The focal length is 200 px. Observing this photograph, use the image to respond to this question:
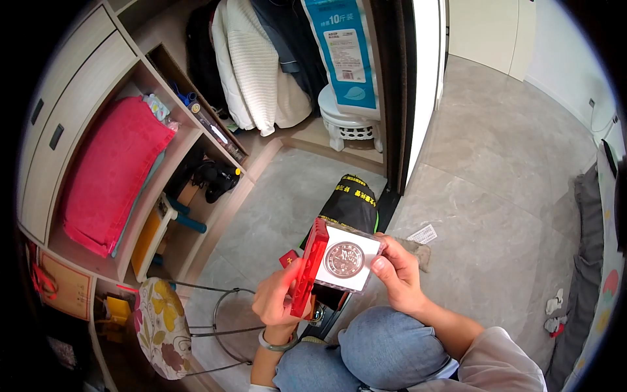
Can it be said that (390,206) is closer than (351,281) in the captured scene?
No

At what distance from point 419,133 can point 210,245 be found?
1.145 meters

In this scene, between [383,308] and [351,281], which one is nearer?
[351,281]

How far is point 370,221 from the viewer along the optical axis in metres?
0.670

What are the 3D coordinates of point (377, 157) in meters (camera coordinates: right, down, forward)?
(0.200, -0.186, 0.731)

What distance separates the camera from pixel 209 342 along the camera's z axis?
0.668m

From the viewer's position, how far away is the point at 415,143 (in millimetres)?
803

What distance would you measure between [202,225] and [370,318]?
33.50 inches

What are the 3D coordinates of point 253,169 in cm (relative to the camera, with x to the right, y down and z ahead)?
(-35.2, -18.5, 94.6)

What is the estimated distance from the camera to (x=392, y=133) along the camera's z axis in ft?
1.614

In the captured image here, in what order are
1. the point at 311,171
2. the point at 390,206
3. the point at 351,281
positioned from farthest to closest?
the point at 311,171 → the point at 390,206 → the point at 351,281

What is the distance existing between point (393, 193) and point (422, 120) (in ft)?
1.421

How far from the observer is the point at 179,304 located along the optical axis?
337 millimetres

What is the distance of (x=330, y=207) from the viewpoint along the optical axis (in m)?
0.692

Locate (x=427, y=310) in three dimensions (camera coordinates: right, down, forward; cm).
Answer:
(15.0, 15.2, 23.7)

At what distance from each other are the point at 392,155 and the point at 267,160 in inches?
26.41

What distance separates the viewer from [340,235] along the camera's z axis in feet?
0.711

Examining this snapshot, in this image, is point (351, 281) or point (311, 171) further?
point (311, 171)

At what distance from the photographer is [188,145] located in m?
0.594

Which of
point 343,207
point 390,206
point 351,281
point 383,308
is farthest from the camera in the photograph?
point 390,206

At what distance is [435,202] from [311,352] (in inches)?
27.58

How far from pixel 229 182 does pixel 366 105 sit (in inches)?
27.65

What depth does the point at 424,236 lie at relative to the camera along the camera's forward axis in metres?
0.665
